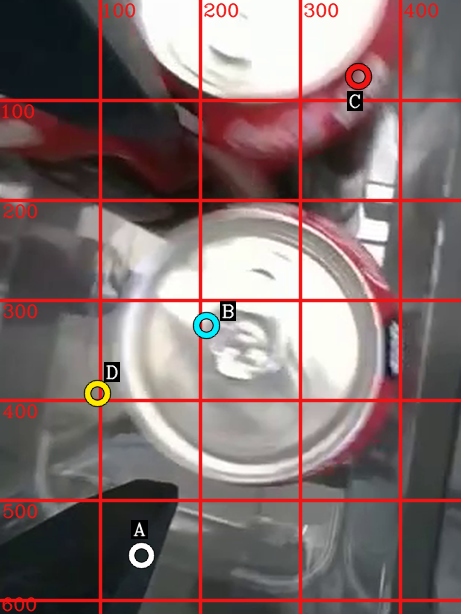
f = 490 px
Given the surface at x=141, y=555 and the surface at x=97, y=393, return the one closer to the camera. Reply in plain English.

Between the surface at x=141, y=555 and the surface at x=97, y=393, the lens is nearest to the surface at x=141, y=555.

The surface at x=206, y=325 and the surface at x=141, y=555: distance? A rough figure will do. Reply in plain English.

Taking depth into account, the surface at x=206, y=325 and the surface at x=141, y=555 are 4cm apart.

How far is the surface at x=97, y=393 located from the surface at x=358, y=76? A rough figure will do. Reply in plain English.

Taking depth into account, the surface at x=97, y=393 and the surface at x=358, y=76 are 18cm apart.

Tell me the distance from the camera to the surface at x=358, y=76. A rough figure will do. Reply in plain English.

In this image, the depth of the surface at x=358, y=76 is roughly 10cm.

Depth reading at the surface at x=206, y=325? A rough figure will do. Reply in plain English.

From the lens, the surface at x=206, y=325 is about 9cm away.

